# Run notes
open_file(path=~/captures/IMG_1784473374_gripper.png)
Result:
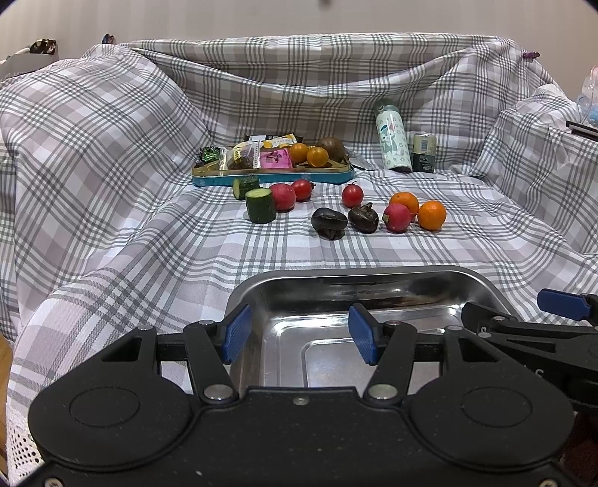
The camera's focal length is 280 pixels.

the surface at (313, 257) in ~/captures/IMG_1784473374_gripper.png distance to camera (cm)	29.6
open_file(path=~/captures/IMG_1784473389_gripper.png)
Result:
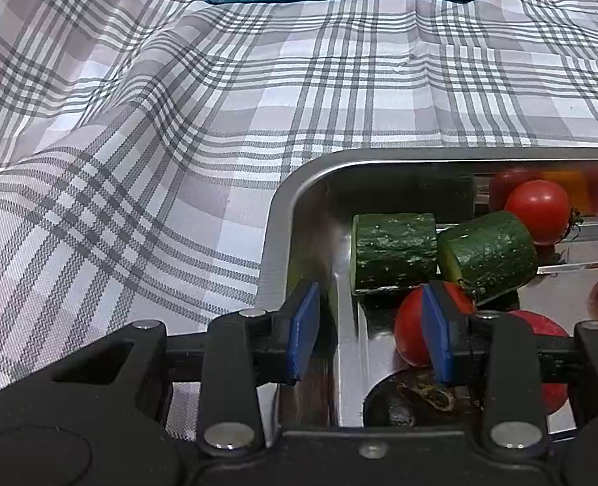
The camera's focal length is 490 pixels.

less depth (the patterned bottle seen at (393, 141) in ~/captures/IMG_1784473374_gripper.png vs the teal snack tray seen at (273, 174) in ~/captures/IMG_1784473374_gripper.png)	teal snack tray
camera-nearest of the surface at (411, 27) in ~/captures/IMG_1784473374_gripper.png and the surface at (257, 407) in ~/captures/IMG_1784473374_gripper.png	surface at (257, 407) in ~/captures/IMG_1784473374_gripper.png
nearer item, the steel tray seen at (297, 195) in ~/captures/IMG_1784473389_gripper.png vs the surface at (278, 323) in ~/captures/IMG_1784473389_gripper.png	surface at (278, 323) in ~/captures/IMG_1784473389_gripper.png
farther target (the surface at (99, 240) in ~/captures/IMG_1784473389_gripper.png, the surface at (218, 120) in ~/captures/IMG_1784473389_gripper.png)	surface at (218, 120) in ~/captures/IMG_1784473389_gripper.png
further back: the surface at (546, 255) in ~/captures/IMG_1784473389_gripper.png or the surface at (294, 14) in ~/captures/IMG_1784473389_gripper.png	surface at (294, 14) in ~/captures/IMG_1784473389_gripper.png
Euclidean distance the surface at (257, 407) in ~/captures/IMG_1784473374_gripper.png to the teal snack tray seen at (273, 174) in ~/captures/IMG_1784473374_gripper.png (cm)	44.8
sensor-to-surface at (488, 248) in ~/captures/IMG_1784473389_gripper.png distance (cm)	18.9
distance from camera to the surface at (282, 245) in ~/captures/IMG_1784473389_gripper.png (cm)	20.4
